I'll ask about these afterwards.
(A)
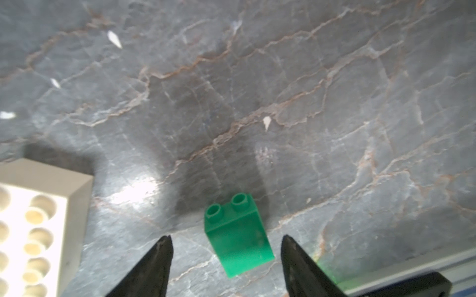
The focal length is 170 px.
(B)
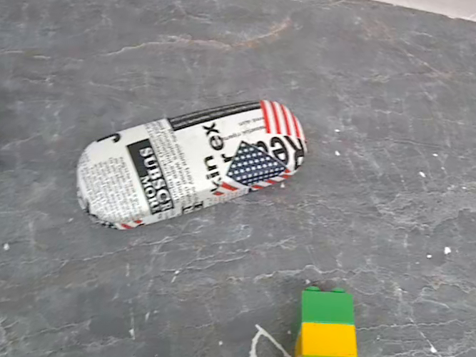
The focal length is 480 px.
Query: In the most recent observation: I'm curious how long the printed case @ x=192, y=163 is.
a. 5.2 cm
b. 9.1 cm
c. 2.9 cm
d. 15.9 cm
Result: d
